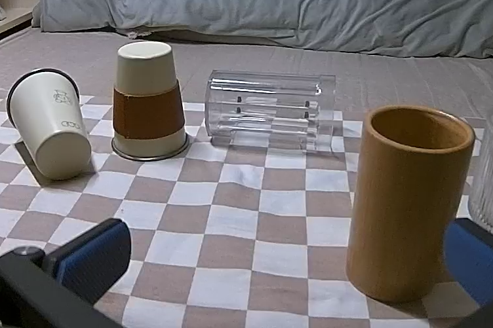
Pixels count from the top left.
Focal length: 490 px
A guess about which side of the white cup at (x=42, y=103) the tan cup at (x=414, y=160) is on turned out incorrect. Which side was guessed, right or left?
Answer:
left
Hit the white cup at (x=42, y=103) from its left side, as seen in the image: would it move toward the picture's middle?
Answer:
yes
If the robot was trying to centre the tan cup at (x=414, y=160), did its aim overshoot to the left?
Answer:
yes
With only the camera's flash as light, would the tan cup at (x=414, y=160) receive less flash light than the white cup at (x=42, y=103)?
Answer:
no
Moving straight at a fixed speed, which of the tan cup at (x=414, y=160) or the white cup at (x=42, y=103) would take the camera fewer seconds to touch?
Answer:
the tan cup
